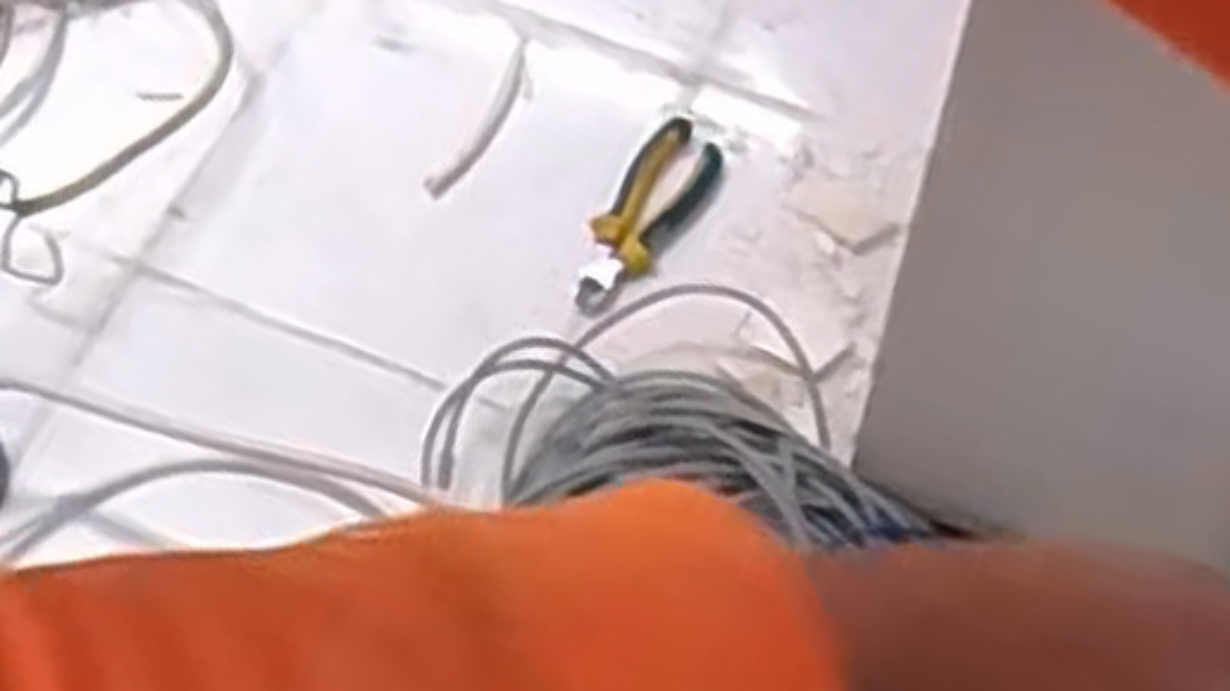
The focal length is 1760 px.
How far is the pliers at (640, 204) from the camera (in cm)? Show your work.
Opposite edges: (711, 137), (575, 307)
Real size parallel to the image plane ≈ 15.5 cm
Apparent size = √((711 - 575)² + (307 - 137)²) = 218 px
Distance from the camera = focal length × real size / apparent size = 1760 × 15.5 / 218 = 125.1 cm
